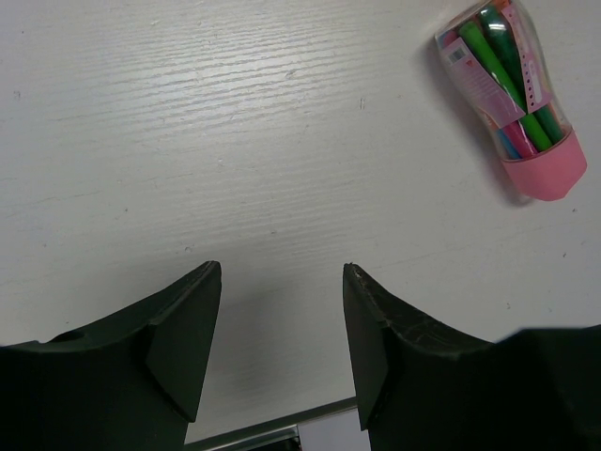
> I want to know how far the spot at <57, 147> is from the camera. I need it in mm. Roughly is fine.
207 mm
> Range to the spot at <296, 301>, in mm? Roughly is fine.
248 mm
> Estimate depth: the spot at <325, 91>. I need it in mm. Roughly is fine.
228 mm
> Distance of the spot at <545, 217> from the lens, in mm? Roughly is fine.
273 mm
> Find the distance between the spot at <197, 19> and the camera. I need it in mm. Roughly is fine.
209 mm
